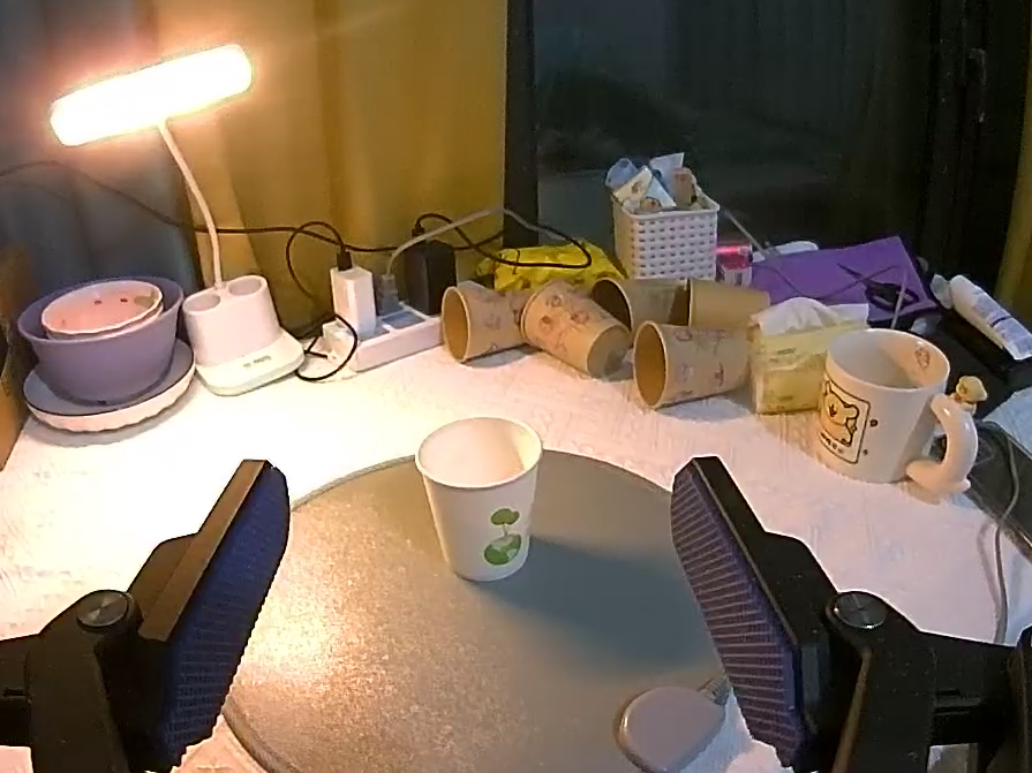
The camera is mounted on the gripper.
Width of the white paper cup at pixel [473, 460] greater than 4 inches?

no

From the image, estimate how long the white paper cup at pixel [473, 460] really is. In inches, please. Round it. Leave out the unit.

4

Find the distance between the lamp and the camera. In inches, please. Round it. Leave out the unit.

26

